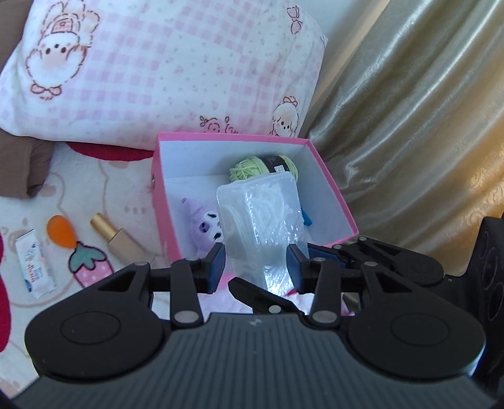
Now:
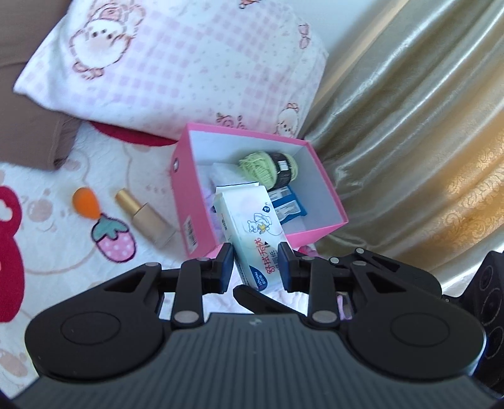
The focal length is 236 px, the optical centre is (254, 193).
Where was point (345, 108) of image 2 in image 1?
[351, 96]
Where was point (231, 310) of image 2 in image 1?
hidden
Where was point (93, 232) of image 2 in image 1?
[70, 262]
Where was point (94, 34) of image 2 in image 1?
[48, 50]
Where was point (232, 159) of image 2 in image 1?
[220, 169]
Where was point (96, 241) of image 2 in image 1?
[73, 271]
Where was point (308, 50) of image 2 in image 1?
[301, 35]
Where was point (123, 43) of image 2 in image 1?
[79, 55]
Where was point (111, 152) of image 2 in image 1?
[87, 172]
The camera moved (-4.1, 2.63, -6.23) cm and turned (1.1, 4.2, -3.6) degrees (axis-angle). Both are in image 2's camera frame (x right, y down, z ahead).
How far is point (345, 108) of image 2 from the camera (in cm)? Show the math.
Match in image 1: (351, 96)
Lens distortion: too large to triangulate
Depth ≈ 66.6 cm
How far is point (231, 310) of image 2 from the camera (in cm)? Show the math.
Match in image 1: hidden, so can't triangulate
Depth ≈ 33.1 cm
